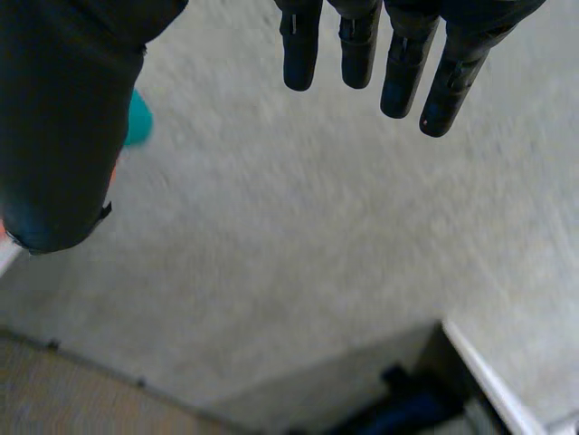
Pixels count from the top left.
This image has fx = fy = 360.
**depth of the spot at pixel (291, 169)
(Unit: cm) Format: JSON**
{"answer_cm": 72.0}

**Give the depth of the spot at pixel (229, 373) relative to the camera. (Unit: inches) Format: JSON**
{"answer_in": 41.9}

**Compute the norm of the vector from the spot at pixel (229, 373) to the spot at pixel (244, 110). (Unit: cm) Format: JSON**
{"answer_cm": 79.2}

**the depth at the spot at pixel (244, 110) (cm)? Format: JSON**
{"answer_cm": 64.4}

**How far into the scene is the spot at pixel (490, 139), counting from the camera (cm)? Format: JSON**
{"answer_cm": 74.7}

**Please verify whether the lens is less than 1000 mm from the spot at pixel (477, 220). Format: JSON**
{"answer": true}

